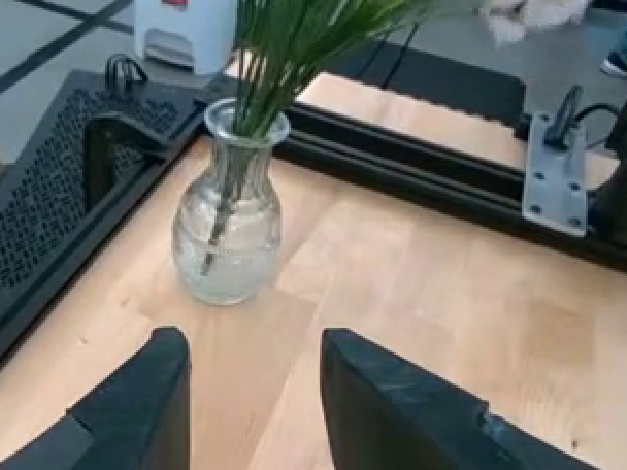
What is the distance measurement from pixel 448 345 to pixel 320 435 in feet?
0.437

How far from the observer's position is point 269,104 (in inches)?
14.39

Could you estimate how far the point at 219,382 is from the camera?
407 millimetres

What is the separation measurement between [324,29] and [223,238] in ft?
0.504

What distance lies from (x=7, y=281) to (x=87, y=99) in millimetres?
449

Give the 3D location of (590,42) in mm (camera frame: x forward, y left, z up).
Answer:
(3398, -1268, 898)

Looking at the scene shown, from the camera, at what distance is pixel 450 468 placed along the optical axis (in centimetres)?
6.6

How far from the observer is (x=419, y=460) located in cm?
7.2

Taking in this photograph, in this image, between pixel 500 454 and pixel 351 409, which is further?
pixel 351 409

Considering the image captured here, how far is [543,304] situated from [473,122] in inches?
9.99

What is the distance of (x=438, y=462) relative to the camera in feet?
0.224

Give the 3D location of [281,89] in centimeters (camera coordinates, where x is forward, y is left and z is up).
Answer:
(35.6, 1.8, 7.6)

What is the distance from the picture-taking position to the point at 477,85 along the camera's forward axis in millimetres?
2814

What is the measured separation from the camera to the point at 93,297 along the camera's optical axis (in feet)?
1.442

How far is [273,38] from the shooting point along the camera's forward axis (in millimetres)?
334

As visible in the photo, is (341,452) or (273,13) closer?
(341,452)

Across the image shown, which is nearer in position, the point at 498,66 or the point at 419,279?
the point at 419,279
